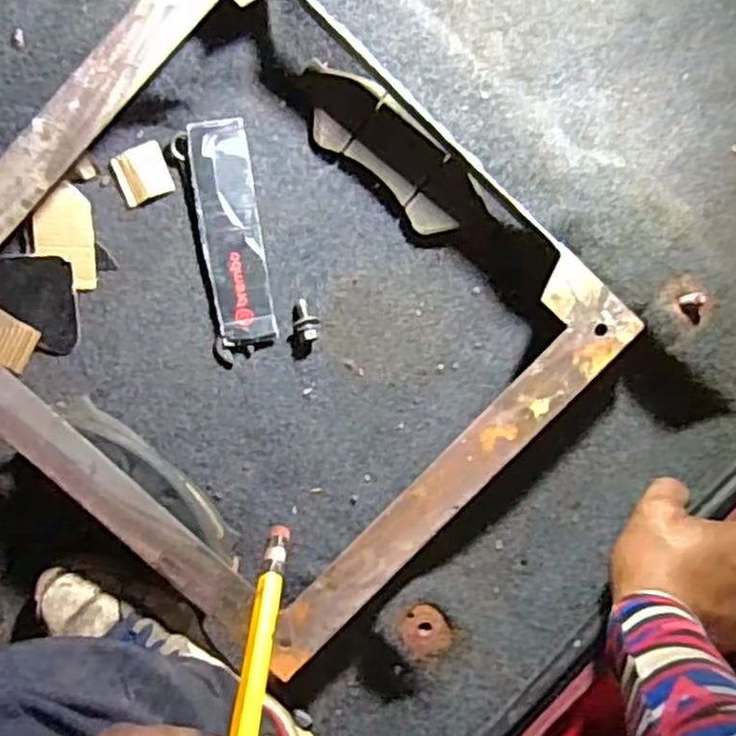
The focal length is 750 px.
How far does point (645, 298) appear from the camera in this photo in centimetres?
53.4

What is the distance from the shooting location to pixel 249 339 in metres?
0.576

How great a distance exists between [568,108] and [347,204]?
0.190 meters

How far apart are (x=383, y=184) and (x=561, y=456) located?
0.255 m

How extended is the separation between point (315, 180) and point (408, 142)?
0.079 metres

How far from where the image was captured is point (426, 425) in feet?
1.977

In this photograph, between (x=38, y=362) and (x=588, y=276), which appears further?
(x=38, y=362)

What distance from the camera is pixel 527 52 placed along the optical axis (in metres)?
0.587

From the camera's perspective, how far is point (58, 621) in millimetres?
569

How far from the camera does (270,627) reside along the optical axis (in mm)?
223

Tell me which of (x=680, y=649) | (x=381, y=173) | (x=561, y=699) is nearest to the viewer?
(x=680, y=649)

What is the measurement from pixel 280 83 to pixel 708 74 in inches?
13.45

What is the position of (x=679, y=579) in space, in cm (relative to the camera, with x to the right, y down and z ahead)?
(18.8, 12.8, 46.2)

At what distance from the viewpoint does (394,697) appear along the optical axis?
0.603 m

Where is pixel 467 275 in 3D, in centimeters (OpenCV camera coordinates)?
(7.7, -7.2, 58.8)

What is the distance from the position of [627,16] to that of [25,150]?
1.523 feet

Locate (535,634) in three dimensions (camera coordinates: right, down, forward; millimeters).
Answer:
(120, 192, 545)

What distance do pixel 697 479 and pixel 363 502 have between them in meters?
0.247

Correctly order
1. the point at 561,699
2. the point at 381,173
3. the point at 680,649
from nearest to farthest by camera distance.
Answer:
the point at 680,649 < the point at 561,699 < the point at 381,173

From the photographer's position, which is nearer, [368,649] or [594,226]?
[594,226]

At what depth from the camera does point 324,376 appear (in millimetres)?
594

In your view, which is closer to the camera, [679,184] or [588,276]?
[588,276]

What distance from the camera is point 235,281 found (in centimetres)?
57.0
